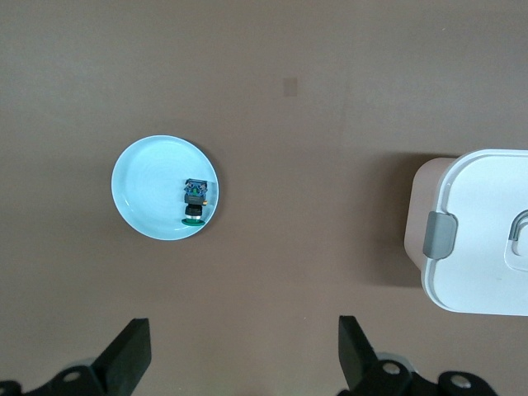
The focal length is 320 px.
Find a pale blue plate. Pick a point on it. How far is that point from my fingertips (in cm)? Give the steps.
Where the fingertips would meet: at (246, 322), depth ≈ 16.4 cm
Pale blue plate: at (153, 169), depth ≈ 56.1 cm
Forward = object depth - fingertip depth = 56.1 - 16.4 = 39.7 cm
Right of the fingertips ≈ -18.9 cm
Down from the fingertips ≈ -11.9 cm
Distance = √(forward² + right² + down²) = √(39.7² + (-18.9)² + (-11.9)²) = 45.6 cm
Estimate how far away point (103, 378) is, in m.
0.110
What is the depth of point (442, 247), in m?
0.426
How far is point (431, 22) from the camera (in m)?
0.513
